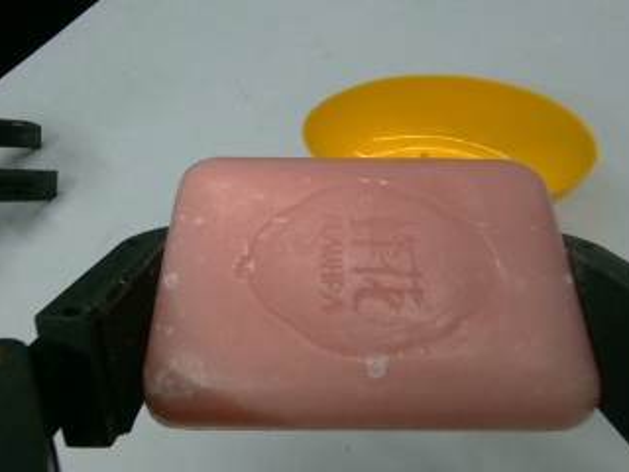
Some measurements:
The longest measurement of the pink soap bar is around 0.076 meters.
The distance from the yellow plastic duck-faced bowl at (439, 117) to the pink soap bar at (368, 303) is 0.167 meters.
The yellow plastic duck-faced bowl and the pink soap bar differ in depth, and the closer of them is the pink soap bar.
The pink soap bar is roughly 0.051 meters across.
